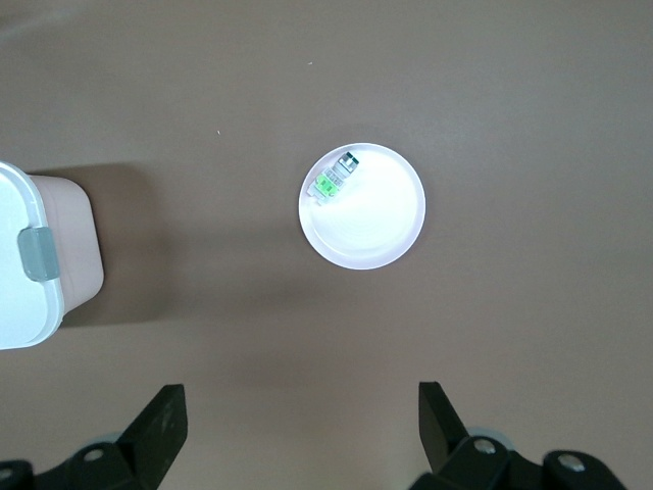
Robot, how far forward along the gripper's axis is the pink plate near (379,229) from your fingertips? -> 0.438 meters.
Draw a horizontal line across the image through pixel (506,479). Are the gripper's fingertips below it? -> No.
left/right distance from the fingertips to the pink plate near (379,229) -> Right: 0.090 meters.
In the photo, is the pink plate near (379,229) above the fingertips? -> Yes.
